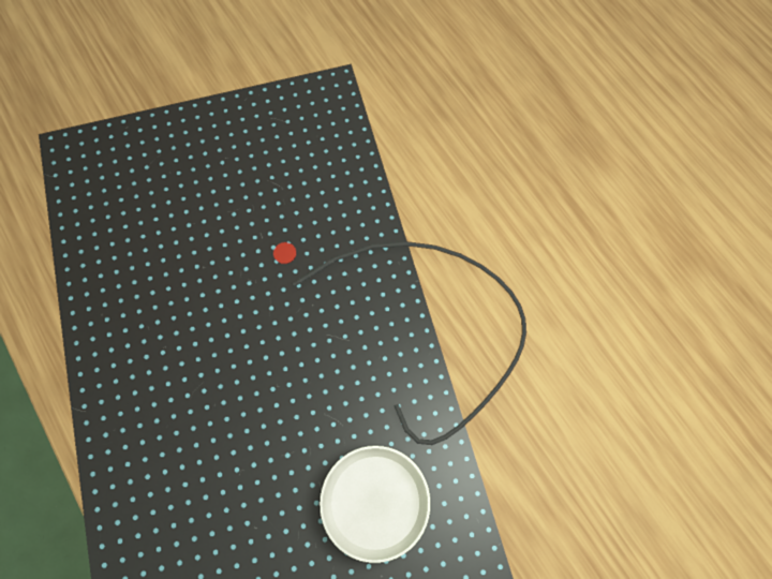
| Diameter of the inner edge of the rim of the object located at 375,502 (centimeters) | 8.0 centimeters |
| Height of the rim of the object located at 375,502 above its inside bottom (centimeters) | 2.4 centimeters |
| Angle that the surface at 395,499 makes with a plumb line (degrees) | 90° |
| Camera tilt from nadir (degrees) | 18° |
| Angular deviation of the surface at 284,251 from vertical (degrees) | 90° |
